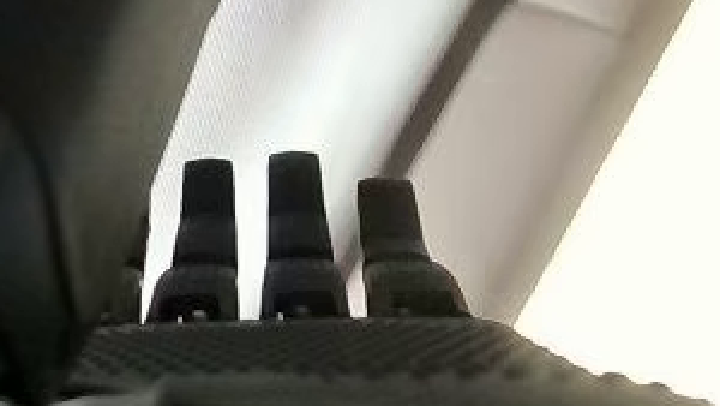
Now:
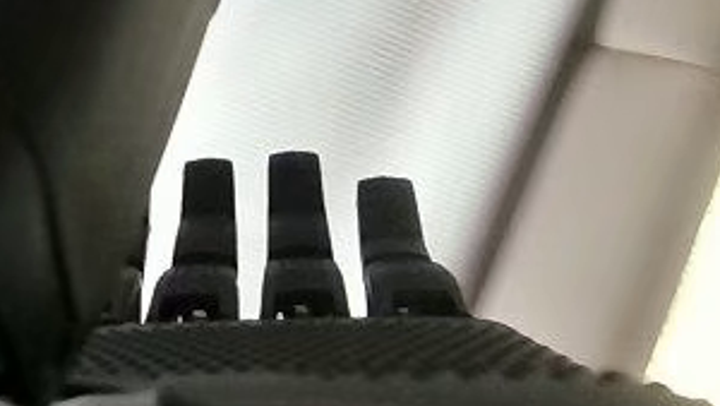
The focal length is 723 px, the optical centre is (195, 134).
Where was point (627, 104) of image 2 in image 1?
[531, 64]
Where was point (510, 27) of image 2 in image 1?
out of view
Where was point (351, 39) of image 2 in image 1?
out of view
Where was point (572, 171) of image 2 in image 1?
[468, 127]
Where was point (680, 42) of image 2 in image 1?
[591, 4]
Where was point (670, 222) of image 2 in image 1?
[556, 184]
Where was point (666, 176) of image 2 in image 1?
[558, 140]
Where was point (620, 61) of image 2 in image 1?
[530, 19]
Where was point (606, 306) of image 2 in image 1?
[484, 260]
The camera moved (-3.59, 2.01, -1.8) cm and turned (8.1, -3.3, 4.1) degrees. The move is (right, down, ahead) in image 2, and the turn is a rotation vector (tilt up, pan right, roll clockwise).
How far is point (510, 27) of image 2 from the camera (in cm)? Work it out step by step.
Match in image 1: out of view, so can't triangulate
Depth by eye ≈ 38.5 cm
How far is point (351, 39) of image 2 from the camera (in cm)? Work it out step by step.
Match in image 1: out of view, so can't triangulate
Depth by eye ≈ 38.2 cm
